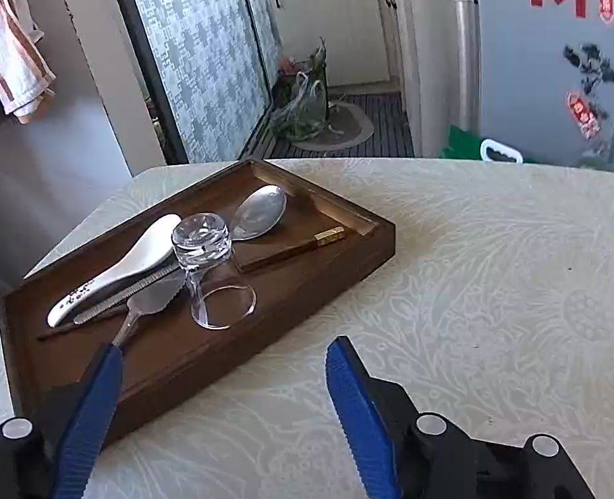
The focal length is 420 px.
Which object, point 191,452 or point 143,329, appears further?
point 143,329

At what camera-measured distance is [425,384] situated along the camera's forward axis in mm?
217

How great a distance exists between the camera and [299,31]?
1.858 metres

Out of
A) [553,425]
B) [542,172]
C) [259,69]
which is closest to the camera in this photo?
[553,425]

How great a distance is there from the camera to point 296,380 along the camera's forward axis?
0.231 meters

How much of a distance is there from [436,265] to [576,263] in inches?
4.52

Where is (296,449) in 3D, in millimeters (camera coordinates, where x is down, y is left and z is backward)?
(103, 2, -197)

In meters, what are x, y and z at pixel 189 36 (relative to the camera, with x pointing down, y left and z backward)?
(-0.593, 0.305, -1.007)

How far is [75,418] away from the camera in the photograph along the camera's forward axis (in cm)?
7.3

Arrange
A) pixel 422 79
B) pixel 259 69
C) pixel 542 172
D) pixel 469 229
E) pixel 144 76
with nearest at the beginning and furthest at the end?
pixel 469 229 → pixel 542 172 → pixel 144 76 → pixel 422 79 → pixel 259 69

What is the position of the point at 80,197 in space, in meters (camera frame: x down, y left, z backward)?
(-0.108, 0.468, -0.767)

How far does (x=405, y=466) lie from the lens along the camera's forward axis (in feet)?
0.242

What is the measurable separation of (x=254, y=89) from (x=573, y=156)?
3.984ft

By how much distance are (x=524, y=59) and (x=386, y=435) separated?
0.835 metres

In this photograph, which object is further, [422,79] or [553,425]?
[422,79]

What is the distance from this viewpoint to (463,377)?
216 millimetres

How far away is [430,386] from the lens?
216 mm

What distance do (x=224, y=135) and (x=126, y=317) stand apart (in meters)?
1.100

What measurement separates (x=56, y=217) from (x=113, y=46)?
42.5 cm

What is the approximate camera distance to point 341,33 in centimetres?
185.2

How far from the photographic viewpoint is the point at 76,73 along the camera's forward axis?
57.7 cm

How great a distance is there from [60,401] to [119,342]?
0.601 ft

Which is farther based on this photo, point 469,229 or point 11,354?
point 469,229
